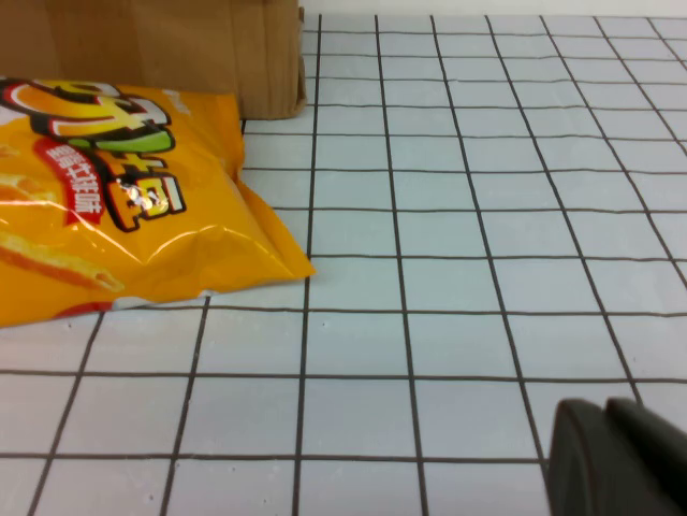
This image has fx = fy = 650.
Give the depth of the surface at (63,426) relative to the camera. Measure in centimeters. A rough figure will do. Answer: 26
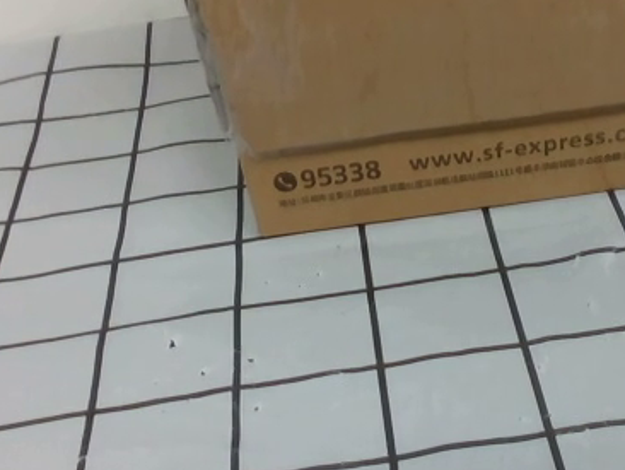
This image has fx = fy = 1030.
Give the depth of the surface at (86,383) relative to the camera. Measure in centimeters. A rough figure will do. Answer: 36
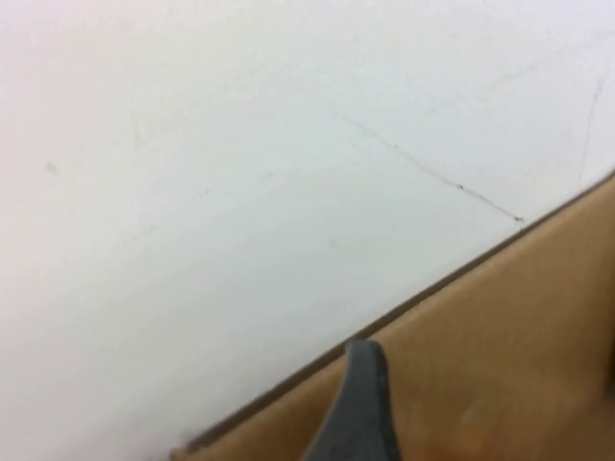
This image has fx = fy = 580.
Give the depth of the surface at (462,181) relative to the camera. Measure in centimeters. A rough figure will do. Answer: 23
